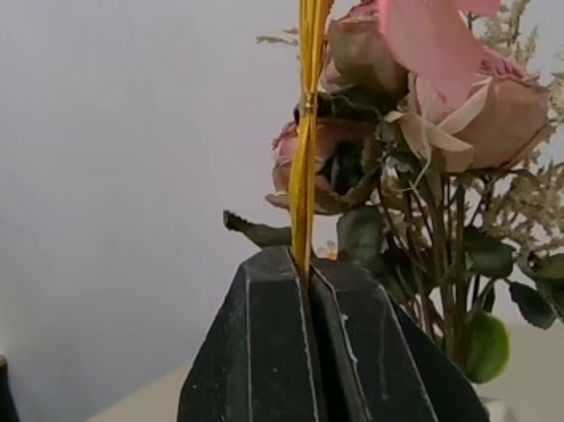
Comparing the spot at (313,2) and the spot at (499,140), the smaller distance from the camera belongs to the spot at (313,2).
The spot at (340,230) appears at a camera distance of 240 mm.
Between the spot at (284,292) and the spot at (413,163), the one lying at greater depth is the spot at (413,163).
The distance of the spot at (284,292) from the spot at (313,2) is about 42 mm.
The distance between the lens and the spot at (270,330) is 70 mm.
The distance of the spot at (477,335) from the spot at (270,330) is about 174 mm.
The distance of the spot at (340,230) from the spot at (413,163) is about 40 mm.
The distance from the camera to the spot at (477,335) is 226 mm.
